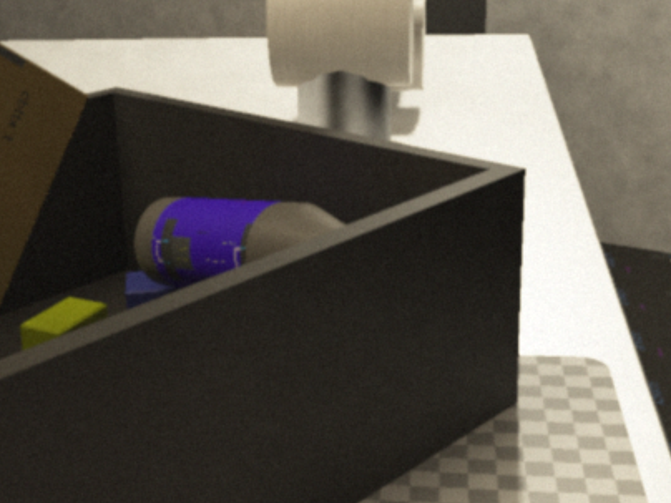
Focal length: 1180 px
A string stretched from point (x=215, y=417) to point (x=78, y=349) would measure 2.9 inches.
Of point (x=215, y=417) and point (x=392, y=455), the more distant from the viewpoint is point (x=392, y=455).
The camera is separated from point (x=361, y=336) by 18.9 inches.
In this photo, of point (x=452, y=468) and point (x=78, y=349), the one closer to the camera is point (x=78, y=349).
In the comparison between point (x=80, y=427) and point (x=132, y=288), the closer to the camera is point (x=80, y=427).
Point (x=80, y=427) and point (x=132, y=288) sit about 10.8 inches from each other.
